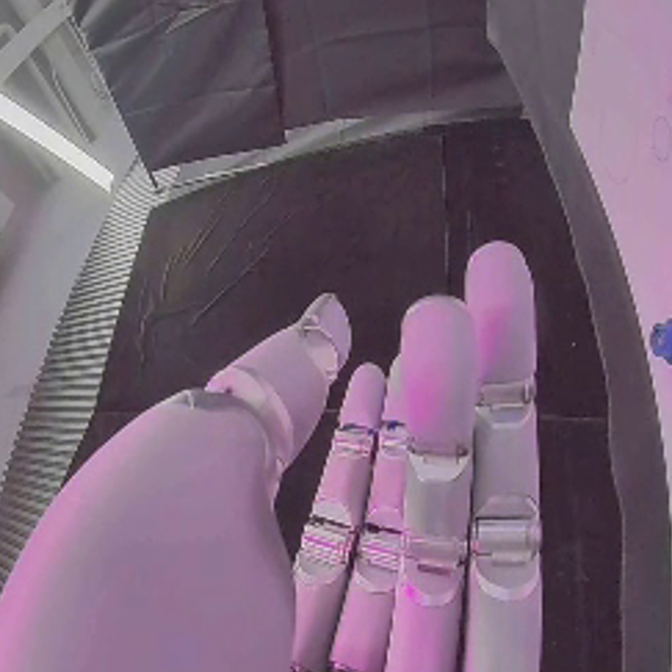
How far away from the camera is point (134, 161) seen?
187.1cm

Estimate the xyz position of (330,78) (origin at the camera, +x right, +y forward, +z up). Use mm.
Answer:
(8, 1166, 666)

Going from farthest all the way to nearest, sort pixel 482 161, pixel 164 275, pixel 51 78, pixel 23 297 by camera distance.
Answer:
pixel 51 78
pixel 23 297
pixel 164 275
pixel 482 161

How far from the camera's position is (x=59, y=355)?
1328mm

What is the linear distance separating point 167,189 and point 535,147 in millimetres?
1415

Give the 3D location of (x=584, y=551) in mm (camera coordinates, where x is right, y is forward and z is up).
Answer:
(463, 567, -271)

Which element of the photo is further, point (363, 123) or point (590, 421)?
point (363, 123)

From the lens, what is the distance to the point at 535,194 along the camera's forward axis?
940 millimetres

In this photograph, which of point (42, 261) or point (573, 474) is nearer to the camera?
point (573, 474)

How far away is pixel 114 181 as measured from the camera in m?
1.922

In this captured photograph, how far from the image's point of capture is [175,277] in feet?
4.059

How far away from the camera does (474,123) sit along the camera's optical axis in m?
1.126

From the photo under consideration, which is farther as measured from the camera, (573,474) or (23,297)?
(23,297)

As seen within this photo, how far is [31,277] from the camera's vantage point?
5.388 ft

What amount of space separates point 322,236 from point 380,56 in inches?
19.64

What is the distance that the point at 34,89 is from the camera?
1893 mm

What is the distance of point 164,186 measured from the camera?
62.99 inches

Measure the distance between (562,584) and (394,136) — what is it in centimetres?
107.7

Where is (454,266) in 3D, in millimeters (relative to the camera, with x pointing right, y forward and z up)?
(282, 904, 137)

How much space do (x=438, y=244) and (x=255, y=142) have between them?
2.492ft

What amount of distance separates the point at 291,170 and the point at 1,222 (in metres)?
1.827

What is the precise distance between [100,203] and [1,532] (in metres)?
1.504

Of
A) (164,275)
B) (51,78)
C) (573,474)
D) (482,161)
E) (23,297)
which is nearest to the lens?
(573,474)
